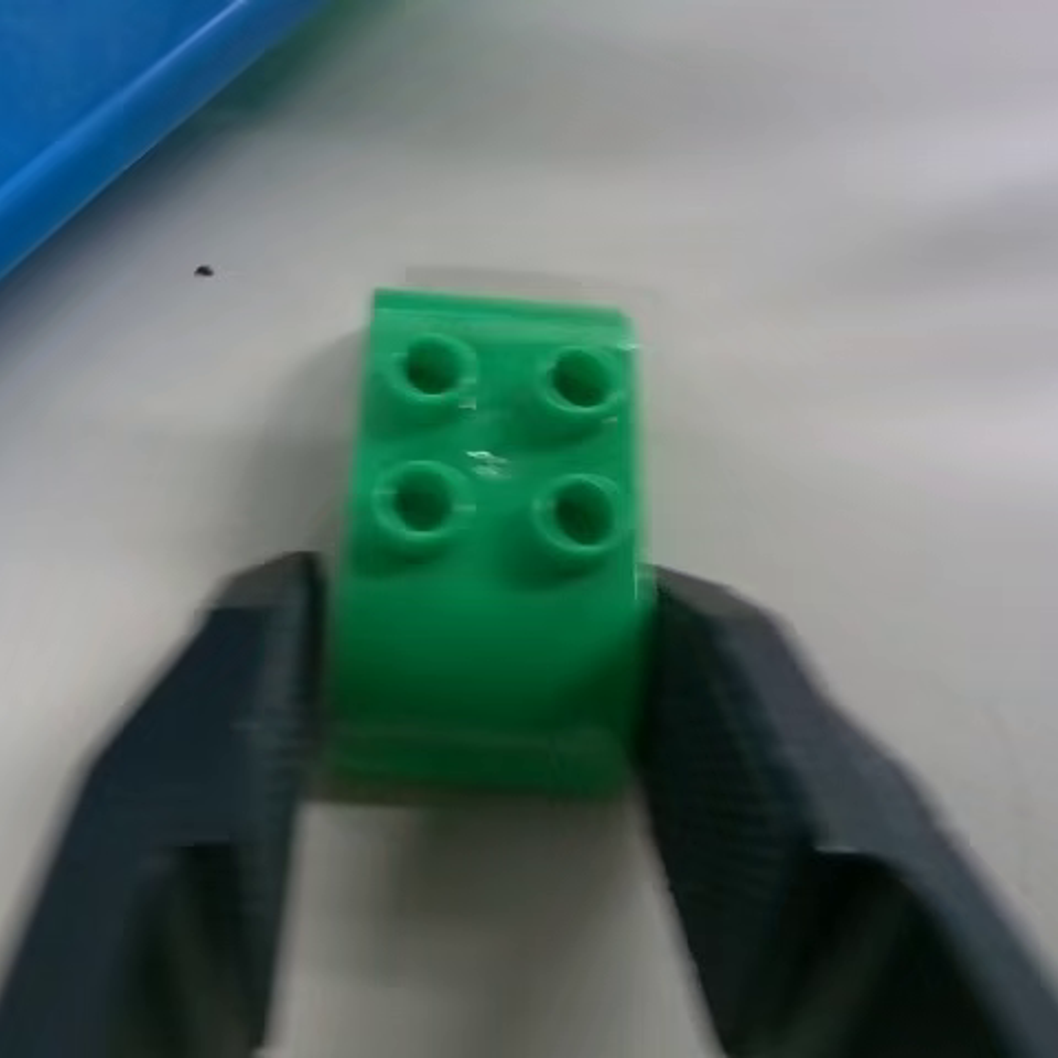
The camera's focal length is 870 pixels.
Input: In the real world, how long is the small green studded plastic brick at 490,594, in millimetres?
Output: 55 millimetres
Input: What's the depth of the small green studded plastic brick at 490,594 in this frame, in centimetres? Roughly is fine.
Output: 9 centimetres
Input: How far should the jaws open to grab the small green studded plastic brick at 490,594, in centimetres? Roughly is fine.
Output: 3 centimetres
